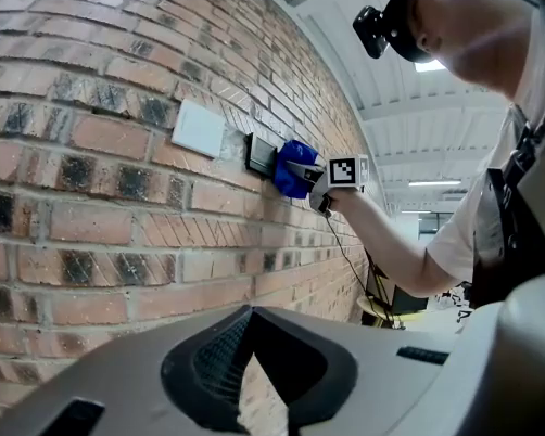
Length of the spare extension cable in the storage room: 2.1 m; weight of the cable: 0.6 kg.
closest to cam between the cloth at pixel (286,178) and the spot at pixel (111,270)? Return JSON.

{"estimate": "spot at pixel (111,270)"}

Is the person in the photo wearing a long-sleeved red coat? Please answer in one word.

No

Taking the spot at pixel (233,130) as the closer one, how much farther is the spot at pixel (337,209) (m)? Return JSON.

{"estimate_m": 0.098}

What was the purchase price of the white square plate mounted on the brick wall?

The purchase price of the plate cannot be determined from the photo.

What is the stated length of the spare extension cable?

The stated length of the spare extension cable is 2.1 m.

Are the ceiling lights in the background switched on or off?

The ceiling lights in the background are switched on.

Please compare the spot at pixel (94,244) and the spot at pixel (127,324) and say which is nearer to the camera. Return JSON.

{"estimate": "spot at pixel (94,244)"}

